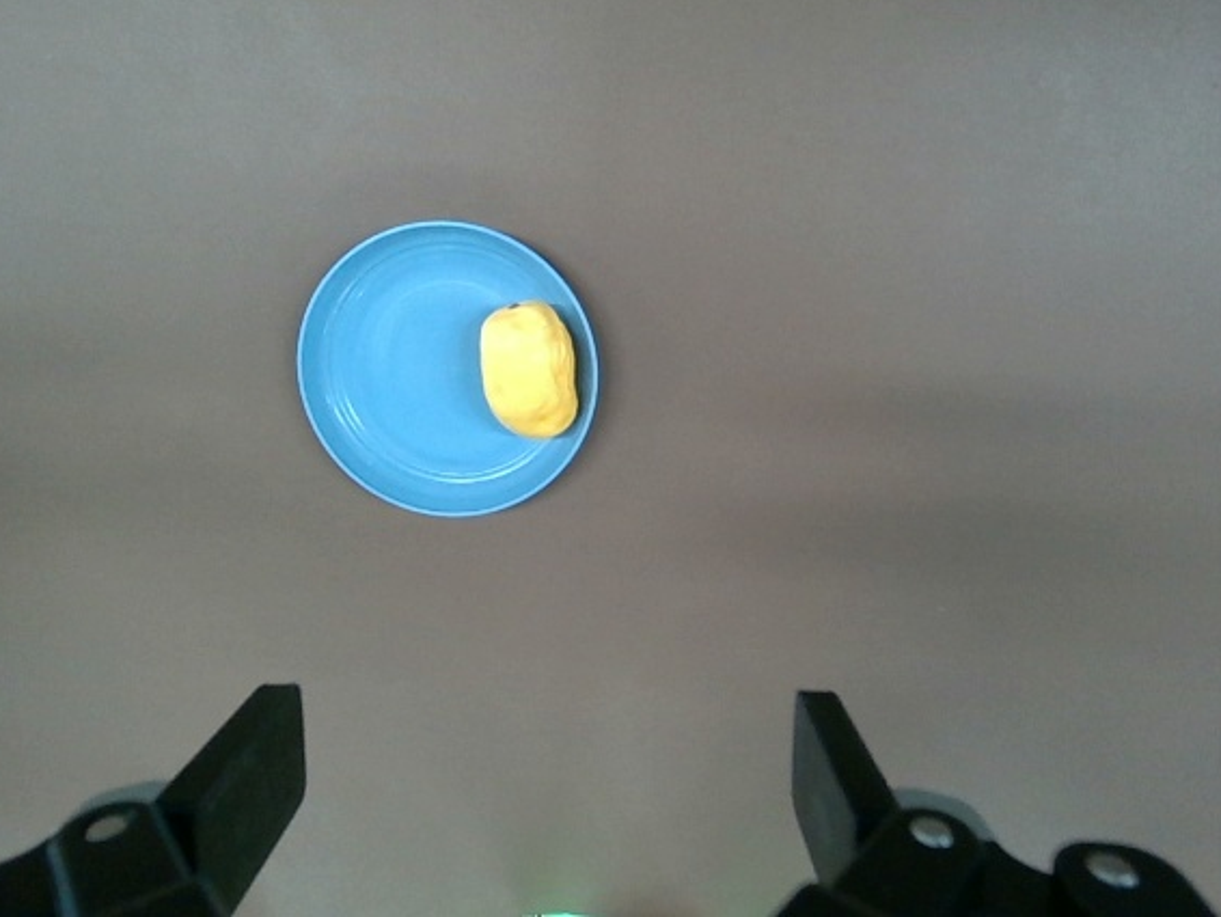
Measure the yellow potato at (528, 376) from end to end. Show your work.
Real size ≈ 8.6 cm
Opposite edges: (524, 303), (532, 436)
Apparent size = sqrt((532 - 524)^2 + (436 - 303)^2) = 133 px
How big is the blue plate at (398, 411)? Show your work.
Real size ≈ 19.8 cm
Opposite edges: (298, 368), (596, 368)
Apparent size = 596 - 298 = 298 px
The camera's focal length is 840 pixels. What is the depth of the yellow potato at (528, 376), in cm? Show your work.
Depth = focal length * real size / apparent size = 840 * 8.6 / 133 = 54.3 cm
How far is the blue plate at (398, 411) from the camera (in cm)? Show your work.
Depth = focal length * real size / apparent size = 840 * 19.8 / 298 = 55.8 cm
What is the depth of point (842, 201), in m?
0.536
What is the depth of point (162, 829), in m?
0.109
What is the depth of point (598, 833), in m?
0.645
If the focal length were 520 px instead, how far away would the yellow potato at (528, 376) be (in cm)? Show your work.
Depth = focal length * real size / apparent size = 520 * 8.6 / 133 = 33.6 cm
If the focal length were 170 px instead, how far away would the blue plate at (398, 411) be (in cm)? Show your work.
Depth = focal length * real size / apparent size = 170 * 19.8 / 298 = 11.3 cm
